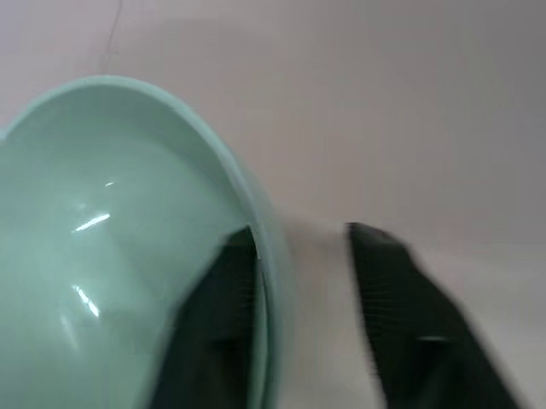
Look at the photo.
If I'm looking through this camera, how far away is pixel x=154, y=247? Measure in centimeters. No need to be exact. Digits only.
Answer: 14
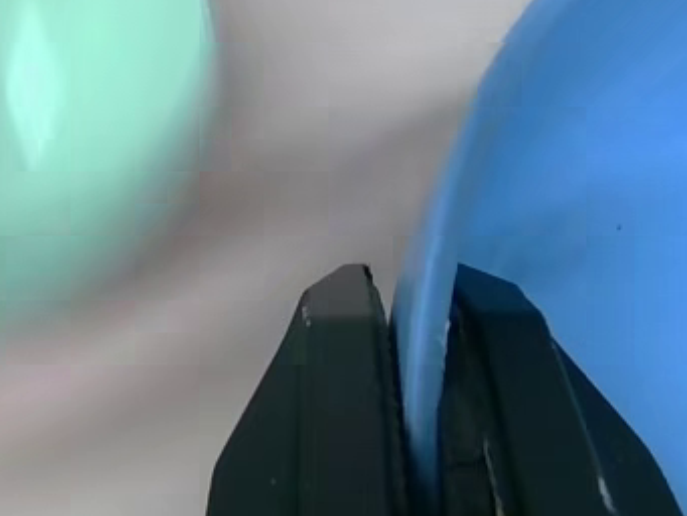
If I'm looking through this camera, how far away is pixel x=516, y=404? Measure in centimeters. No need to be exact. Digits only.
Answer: 7
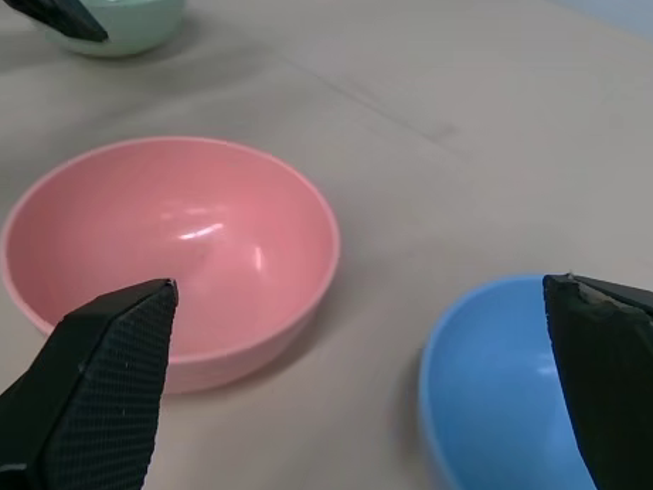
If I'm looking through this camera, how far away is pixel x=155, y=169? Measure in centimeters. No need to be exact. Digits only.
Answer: 27
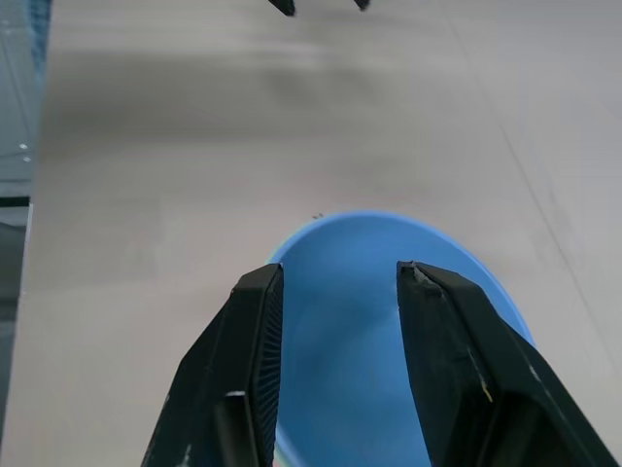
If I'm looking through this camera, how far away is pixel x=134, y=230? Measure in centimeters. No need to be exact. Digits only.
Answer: 24
